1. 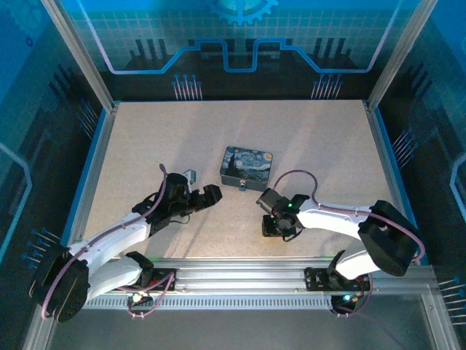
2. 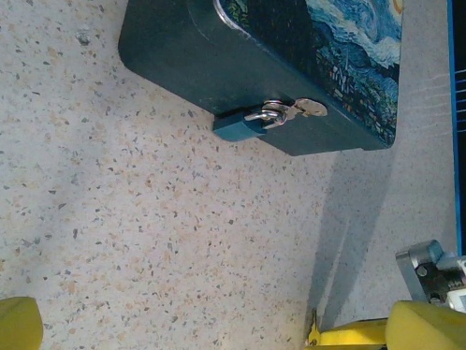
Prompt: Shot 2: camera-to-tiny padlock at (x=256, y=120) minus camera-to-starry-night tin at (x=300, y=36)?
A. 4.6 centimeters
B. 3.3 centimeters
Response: A

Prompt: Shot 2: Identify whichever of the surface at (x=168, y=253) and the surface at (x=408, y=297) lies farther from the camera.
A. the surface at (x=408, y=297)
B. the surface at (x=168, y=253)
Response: A

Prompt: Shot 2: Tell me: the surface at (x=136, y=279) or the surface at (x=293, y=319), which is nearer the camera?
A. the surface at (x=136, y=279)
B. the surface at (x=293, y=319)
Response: A

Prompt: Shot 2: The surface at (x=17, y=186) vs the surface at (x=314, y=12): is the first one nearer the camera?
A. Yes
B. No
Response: A

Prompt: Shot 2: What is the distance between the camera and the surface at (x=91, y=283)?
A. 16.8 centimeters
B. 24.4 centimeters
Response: A

